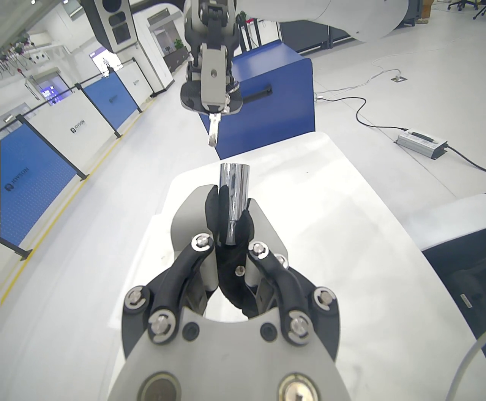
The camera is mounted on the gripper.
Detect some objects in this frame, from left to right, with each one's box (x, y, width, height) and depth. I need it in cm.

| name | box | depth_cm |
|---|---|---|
| white partition panel | [30, 91, 85, 79] | 299.0 |
| blue partition panel | [84, 73, 53, 56] | 388.0 |
| white partition panel | [117, 62, 36, 44] | 464.0 |
| blue metal cabinet | [216, 41, 99, 118] | 58.2 |

